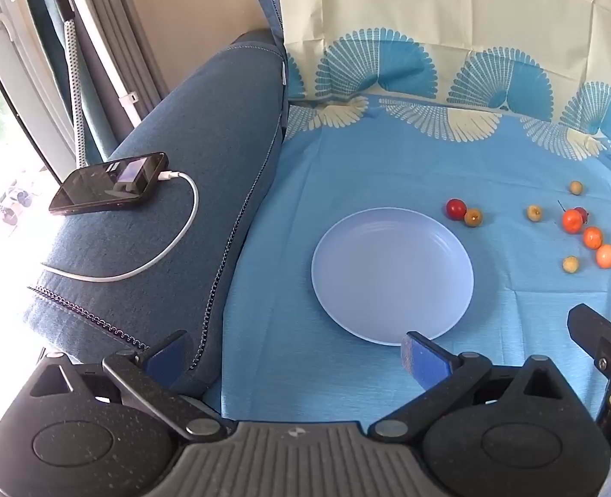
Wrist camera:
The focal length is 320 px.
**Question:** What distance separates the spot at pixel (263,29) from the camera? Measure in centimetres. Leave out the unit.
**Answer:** 68.5

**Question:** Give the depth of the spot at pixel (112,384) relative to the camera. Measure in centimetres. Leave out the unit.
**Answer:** 8.0

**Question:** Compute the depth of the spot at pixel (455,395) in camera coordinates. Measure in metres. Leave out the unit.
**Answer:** 0.070

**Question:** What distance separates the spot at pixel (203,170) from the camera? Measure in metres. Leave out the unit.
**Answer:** 0.357

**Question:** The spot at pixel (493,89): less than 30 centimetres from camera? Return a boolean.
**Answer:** false

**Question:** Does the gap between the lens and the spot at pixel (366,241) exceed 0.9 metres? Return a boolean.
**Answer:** false

